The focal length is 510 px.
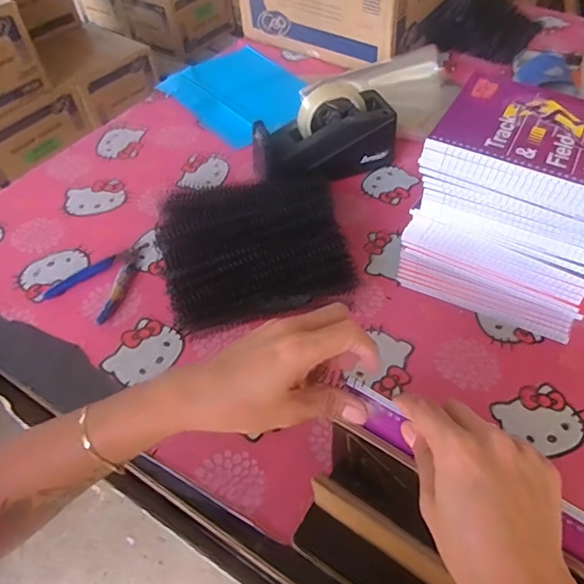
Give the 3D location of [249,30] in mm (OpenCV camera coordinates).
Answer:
(-87, -543, 1031)

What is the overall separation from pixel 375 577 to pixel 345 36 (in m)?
0.858

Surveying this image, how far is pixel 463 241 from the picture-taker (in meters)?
0.527

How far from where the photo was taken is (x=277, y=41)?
39.56 inches

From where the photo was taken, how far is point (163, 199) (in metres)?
0.722

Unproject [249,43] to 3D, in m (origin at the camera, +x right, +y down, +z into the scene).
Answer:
(-0.089, -0.518, 1.038)

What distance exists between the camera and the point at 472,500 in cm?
28.0

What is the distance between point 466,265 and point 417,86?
0.483 meters

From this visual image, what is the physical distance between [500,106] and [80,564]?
1374 mm

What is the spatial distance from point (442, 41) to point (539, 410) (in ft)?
2.543

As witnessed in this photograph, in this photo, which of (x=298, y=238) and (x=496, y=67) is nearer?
(x=298, y=238)

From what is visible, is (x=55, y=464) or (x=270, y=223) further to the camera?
(x=270, y=223)

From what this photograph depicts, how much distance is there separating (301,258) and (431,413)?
1.025ft

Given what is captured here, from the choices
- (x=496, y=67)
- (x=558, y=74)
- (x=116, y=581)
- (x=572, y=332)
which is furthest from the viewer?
(x=116, y=581)

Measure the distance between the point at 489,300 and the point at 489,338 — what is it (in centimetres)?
4.2

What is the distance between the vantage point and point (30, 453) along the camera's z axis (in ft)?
1.195

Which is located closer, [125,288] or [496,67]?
[125,288]

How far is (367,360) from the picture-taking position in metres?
0.368

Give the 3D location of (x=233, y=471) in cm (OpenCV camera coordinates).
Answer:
(-5.3, 16.6, 50.1)

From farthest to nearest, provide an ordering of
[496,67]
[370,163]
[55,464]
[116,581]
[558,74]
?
1. [116,581]
2. [496,67]
3. [558,74]
4. [370,163]
5. [55,464]

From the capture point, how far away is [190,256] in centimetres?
58.6

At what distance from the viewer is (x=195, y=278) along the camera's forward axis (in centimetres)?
58.2

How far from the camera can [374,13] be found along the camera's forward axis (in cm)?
84.5
